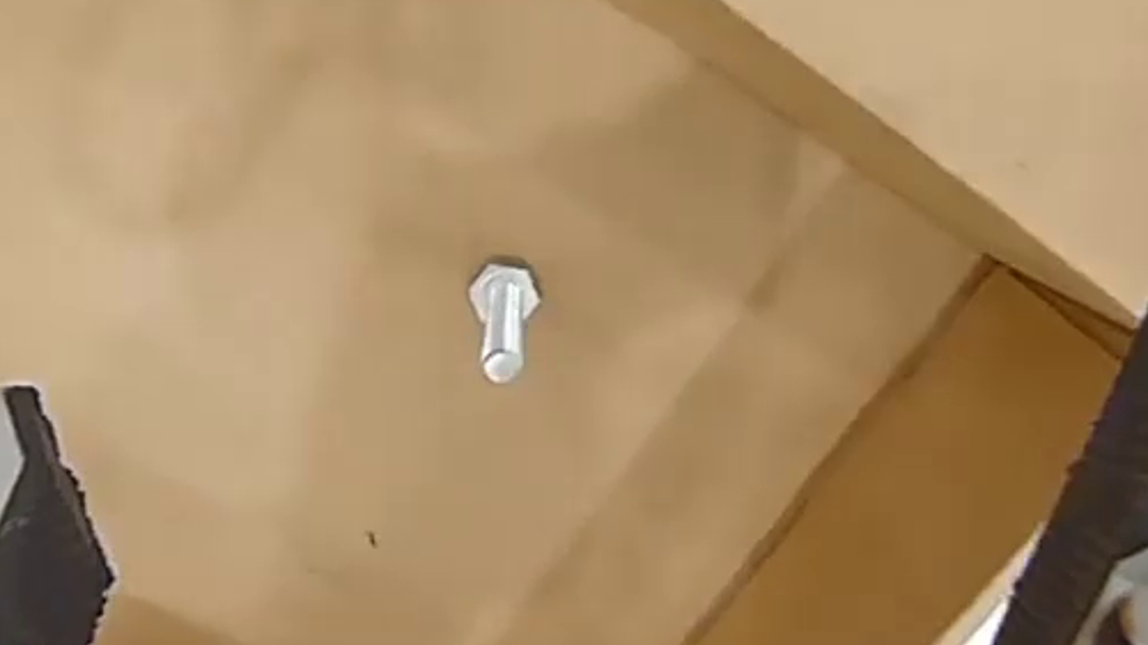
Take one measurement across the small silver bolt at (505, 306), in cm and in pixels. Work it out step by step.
Real size ≈ 2.7 cm
Opposite edges: (505, 258), (505, 384)
Apparent size = 384 - 258 = 126 px
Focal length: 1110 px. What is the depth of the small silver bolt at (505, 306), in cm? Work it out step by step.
Depth = focal length * real size / apparent size = 1110 * 2.7 / 126 = 23.8 cm
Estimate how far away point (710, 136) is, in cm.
22.7
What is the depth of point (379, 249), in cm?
23.1
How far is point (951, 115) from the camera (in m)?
0.166
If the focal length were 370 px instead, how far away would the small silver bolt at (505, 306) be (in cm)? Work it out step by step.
Depth = focal length * real size / apparent size = 370 * 2.7 / 126 = 7.9 cm
